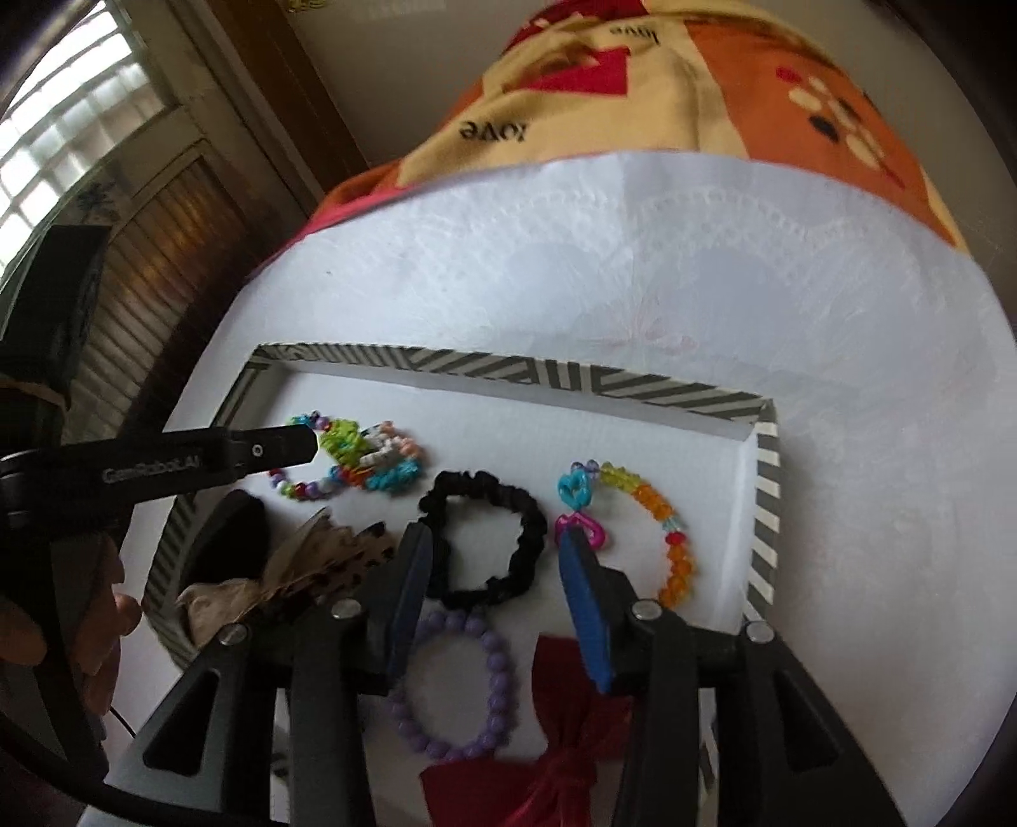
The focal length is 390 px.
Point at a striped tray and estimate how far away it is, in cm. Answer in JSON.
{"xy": [693, 397], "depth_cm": 15.0}
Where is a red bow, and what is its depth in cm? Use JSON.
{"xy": [584, 724], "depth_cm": 11.2}
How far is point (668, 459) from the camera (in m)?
0.168
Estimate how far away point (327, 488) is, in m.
0.210
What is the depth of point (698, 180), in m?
0.167
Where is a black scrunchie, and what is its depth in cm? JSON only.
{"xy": [482, 486], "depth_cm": 17.8}
